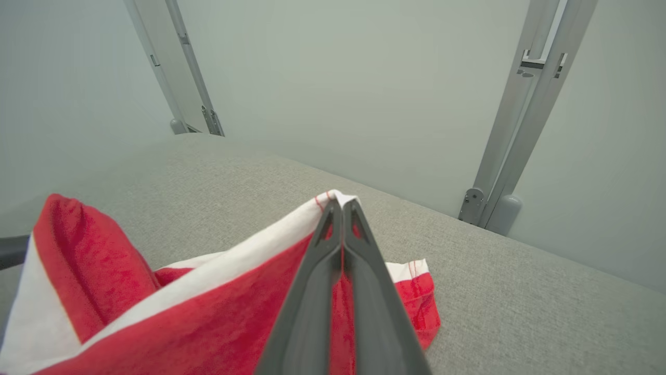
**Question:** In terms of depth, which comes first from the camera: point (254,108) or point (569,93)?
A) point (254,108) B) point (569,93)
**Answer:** B

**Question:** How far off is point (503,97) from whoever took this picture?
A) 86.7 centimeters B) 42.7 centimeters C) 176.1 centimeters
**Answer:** B

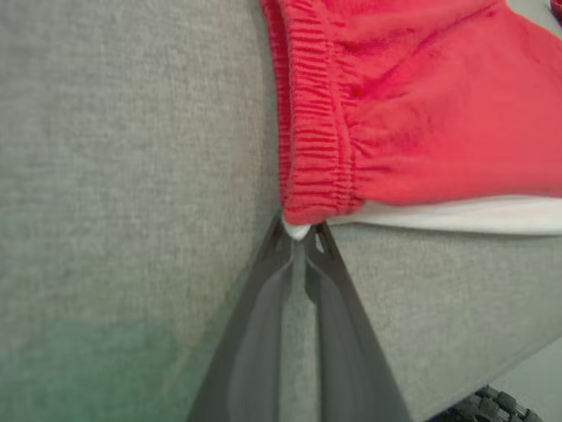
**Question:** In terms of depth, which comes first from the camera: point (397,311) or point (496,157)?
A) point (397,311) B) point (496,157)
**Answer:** A

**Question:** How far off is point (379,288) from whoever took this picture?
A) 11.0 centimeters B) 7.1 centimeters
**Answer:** A

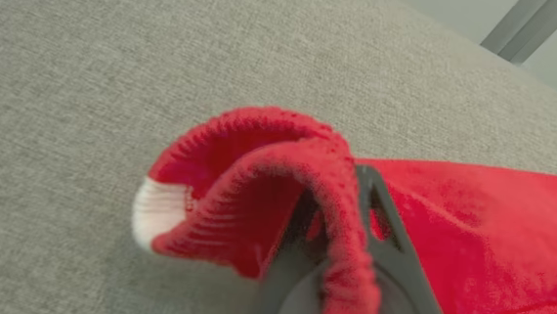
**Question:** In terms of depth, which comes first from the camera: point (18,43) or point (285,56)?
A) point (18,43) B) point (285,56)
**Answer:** A

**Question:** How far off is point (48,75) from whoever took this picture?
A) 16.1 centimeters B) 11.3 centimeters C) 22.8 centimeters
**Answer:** A

